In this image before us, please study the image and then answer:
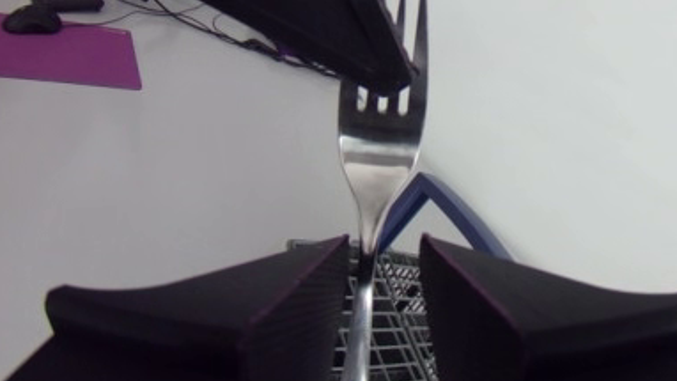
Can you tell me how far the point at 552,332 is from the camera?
0.039m

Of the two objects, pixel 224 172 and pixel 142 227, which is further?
pixel 224 172

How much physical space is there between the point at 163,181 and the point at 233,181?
0.097m

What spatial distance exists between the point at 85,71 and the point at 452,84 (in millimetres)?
714

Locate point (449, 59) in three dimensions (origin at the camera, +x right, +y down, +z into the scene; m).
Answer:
(0.237, -0.282, 0.814)

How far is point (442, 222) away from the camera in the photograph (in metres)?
0.682

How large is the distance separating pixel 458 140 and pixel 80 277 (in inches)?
28.40

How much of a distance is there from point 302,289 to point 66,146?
0.481 m

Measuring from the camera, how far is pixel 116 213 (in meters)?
0.386

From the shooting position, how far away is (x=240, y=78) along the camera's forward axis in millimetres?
787

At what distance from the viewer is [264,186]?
0.548m

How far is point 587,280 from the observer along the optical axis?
23.88 inches

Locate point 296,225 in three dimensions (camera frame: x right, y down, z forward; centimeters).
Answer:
(-5.3, 4.6, 51.2)

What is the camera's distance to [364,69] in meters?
0.126

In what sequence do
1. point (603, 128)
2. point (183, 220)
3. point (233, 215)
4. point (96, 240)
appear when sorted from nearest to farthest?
point (96, 240)
point (183, 220)
point (233, 215)
point (603, 128)

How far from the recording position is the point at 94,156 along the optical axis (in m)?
0.428

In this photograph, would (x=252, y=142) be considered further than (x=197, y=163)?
Yes
